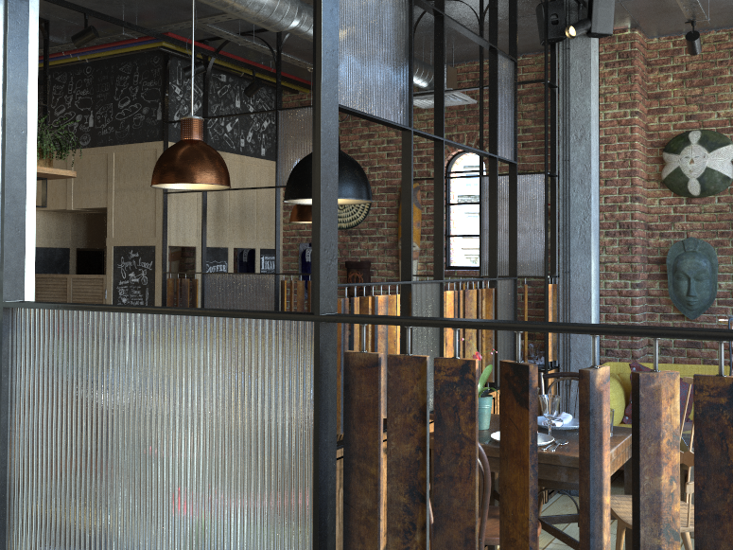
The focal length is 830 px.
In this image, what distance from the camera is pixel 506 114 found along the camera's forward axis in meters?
4.72

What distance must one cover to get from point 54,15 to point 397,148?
128 inches

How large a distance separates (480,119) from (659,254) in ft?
7.06

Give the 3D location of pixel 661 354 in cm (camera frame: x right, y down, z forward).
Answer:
(232, 62, 672)

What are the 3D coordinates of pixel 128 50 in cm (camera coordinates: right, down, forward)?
(-193, -181, 659)

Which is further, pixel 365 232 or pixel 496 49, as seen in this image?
pixel 365 232

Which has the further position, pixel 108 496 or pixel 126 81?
pixel 126 81

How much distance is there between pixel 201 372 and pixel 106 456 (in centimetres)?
27

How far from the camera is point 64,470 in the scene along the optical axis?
4.98ft

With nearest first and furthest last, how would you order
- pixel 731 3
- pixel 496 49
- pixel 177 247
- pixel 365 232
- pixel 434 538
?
pixel 434 538 < pixel 496 49 < pixel 731 3 < pixel 177 247 < pixel 365 232

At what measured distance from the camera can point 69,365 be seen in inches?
59.5

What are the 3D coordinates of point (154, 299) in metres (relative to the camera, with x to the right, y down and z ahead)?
(-1.78, 0.21, 6.94)

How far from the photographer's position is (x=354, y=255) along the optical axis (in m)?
8.04

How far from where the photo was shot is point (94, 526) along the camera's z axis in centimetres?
148

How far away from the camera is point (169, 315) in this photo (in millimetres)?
1395

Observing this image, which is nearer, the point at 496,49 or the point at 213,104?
the point at 496,49

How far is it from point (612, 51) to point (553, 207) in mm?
1730

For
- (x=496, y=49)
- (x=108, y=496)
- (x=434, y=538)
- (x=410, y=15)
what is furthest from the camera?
(x=496, y=49)

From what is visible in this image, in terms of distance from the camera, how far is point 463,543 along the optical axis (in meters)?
1.15

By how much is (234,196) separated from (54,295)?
1.88 metres

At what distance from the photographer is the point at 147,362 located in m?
1.42

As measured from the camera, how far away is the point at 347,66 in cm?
314

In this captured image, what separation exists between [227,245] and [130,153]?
123 cm
